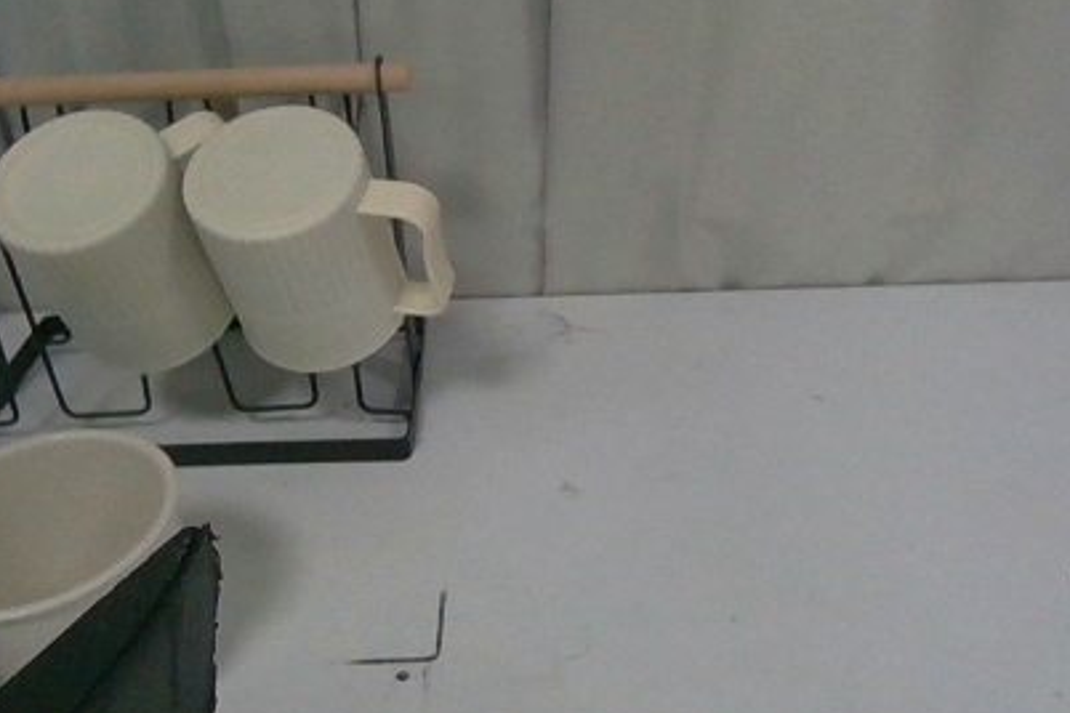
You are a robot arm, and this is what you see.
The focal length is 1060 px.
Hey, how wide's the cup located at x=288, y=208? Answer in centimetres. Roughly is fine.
9 cm.
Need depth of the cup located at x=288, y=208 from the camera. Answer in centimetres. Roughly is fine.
42 cm.
